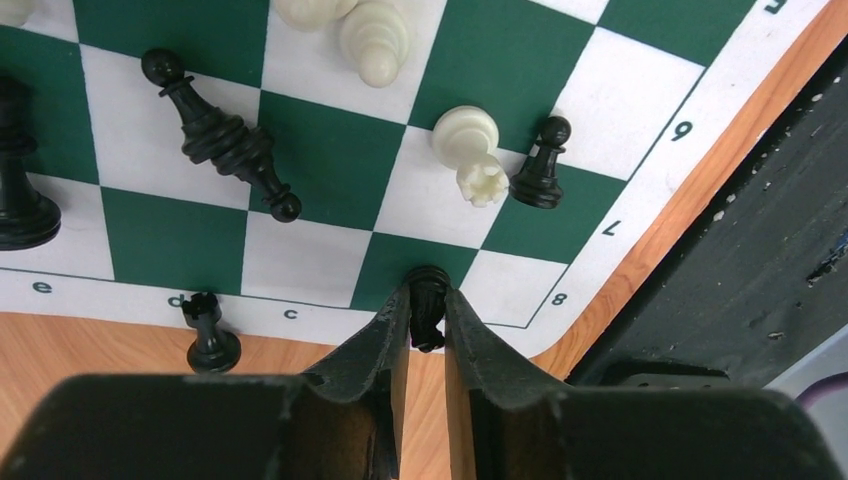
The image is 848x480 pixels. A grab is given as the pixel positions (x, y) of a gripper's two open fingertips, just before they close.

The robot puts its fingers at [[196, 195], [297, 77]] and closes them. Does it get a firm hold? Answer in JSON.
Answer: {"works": true}

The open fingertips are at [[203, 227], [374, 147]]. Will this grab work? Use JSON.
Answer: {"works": true}

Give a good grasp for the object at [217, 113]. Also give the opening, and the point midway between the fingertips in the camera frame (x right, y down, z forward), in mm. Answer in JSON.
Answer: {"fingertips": [[191, 181], [283, 81]], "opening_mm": 38, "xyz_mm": [-49, -27, 106]}

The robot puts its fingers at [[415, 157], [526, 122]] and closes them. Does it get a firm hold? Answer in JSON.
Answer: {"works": true}

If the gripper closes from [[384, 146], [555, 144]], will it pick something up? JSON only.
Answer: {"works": true}

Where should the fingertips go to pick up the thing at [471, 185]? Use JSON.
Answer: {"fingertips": [[407, 168], [533, 109]]}

